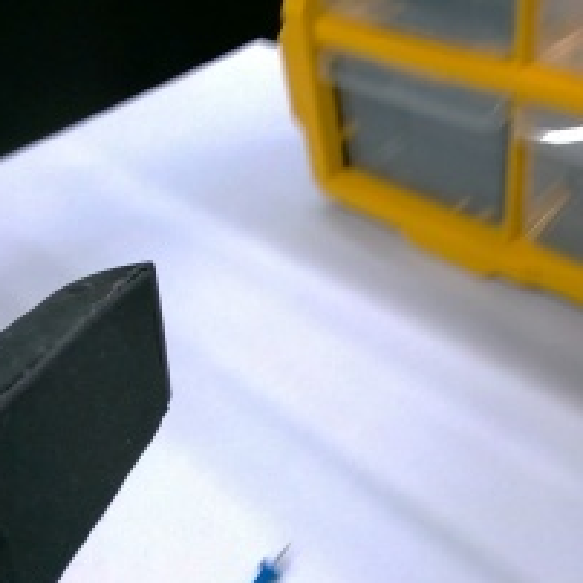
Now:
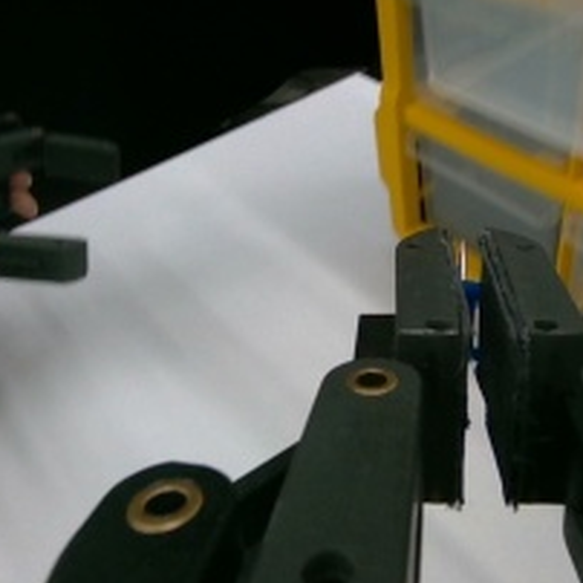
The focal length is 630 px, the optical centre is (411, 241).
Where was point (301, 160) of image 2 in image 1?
[199, 127]
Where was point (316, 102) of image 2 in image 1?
[212, 74]
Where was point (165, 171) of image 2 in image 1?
[36, 151]
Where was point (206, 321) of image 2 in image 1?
hidden
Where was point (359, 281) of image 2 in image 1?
[278, 241]
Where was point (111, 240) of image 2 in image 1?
out of view
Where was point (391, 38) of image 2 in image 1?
out of view
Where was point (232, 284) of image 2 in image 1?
[124, 259]
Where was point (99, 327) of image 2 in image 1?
out of view
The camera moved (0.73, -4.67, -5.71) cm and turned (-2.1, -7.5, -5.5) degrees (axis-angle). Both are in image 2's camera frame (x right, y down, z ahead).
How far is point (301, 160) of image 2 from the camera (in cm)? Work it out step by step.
Same point in image 1: (199, 127)
Lens distortion: small
Without the rotation = (199, 127) rotated by (2.1, 7.5, 5.5) degrees = (299, 92)
Disparity in y = 92 − 160 = -68 px
Pixels from centre = 92 − 241 = -149 px
Depth = (focal length × move down − pixels from centre × move ahead) ÷ disparity = (630 × (-4.67) − (-149) × (-5.71)) ÷ (-68) = (-2942.1 − 850.79) ÷ (-68) = -3792.89 ÷ (-68) = 55.8 cm
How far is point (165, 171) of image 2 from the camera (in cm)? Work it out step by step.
Same point in image 1: (36, 151)
Lens distortion: small
Without the rotation = (36, 151) rotated by (2.1, 7.5, 5.5) degrees = (149, 104)
Disparity in y = 104 − 171 = -67 px
Pixels from centre = 104 − 241 = -137 px
Depth = (focal length × move down − pixels from centre × move ahead) ÷ disparity = (630 × (-4.67) − (-137) × (-5.71)) ÷ (-67) = (-2942.1 − 782.27) ÷ (-67) = -3724.37 ÷ (-67) = 55.6 cm
